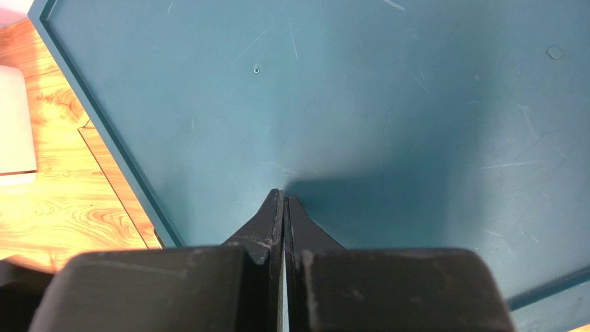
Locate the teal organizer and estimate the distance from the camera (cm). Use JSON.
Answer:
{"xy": [388, 104], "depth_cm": 13.6}

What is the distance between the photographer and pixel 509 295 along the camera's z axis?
0.124 m

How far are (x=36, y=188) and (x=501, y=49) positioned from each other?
2.230 ft

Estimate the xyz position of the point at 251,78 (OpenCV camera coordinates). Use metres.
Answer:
(-0.021, -0.048, 0.164)

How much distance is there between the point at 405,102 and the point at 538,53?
50 mm

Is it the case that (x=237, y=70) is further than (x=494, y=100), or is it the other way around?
(x=237, y=70)

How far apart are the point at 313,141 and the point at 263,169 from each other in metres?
0.033

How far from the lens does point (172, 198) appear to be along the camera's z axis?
193 millimetres

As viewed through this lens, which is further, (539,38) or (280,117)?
(280,117)

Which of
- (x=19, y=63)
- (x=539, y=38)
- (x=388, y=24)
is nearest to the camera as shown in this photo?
(x=539, y=38)

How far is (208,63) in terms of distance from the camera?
0.174m

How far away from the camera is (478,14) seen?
0.385 ft

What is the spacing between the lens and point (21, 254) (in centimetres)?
56.4

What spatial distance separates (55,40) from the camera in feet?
0.732

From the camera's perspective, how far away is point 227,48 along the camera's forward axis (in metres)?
0.168

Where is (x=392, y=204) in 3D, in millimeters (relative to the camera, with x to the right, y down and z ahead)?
(48, 18, 140)

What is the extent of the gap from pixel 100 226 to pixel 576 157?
1.789 feet

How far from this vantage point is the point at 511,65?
0.115m
